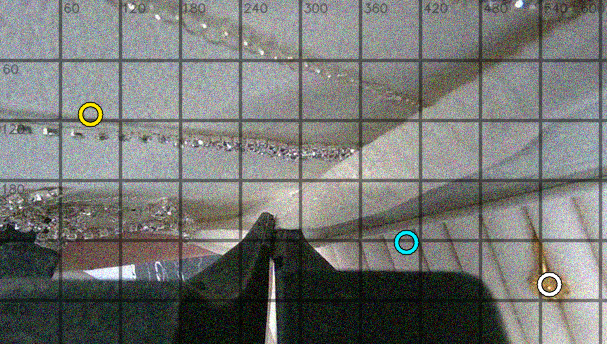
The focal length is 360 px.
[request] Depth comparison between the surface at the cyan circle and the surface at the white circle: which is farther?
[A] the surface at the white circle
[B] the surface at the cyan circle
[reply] B
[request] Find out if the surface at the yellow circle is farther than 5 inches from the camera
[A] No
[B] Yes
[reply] A
